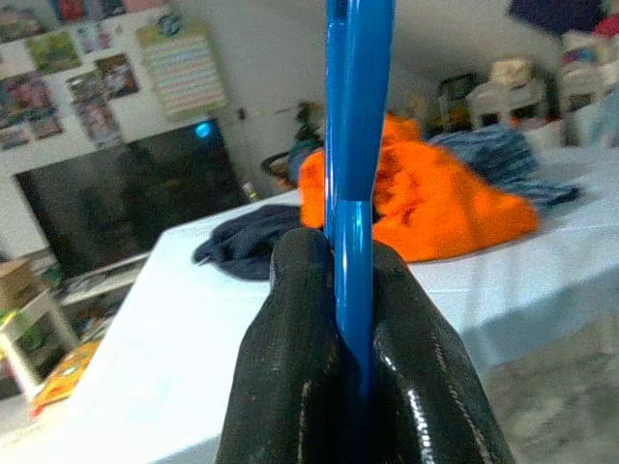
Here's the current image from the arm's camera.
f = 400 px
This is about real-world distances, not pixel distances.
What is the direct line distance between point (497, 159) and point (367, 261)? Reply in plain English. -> Going straight from point (497, 159) to point (367, 261) covers 19.3 inches.
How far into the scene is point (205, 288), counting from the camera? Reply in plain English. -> From the lens, point (205, 288) is about 20.3 inches away.
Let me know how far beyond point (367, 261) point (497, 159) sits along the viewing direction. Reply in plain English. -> Relative to the camera, point (497, 159) is deeper than point (367, 261) by 16.8 inches.
